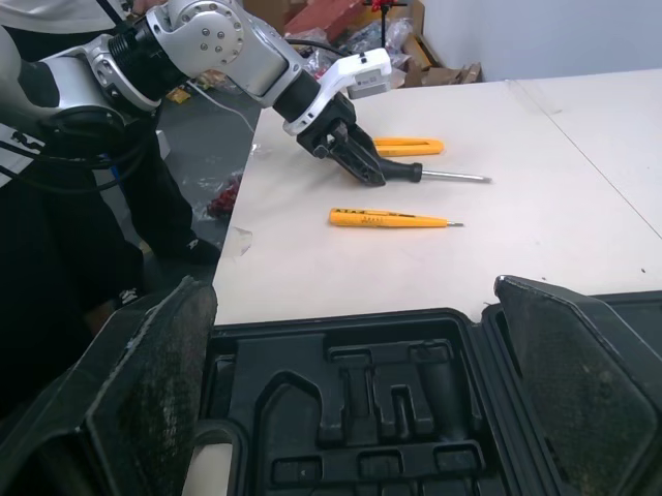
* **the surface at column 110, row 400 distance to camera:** 55 mm
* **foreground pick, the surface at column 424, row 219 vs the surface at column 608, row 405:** The surface at column 608, row 405
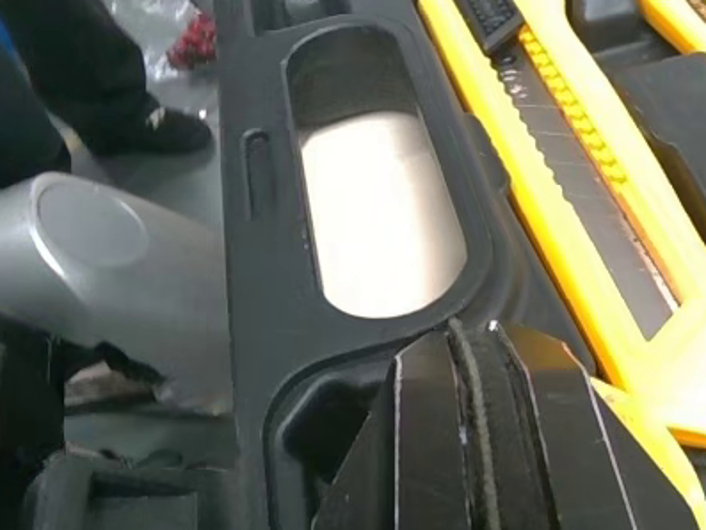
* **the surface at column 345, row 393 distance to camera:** 108 mm
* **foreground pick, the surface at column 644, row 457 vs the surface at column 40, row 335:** The surface at column 644, row 457
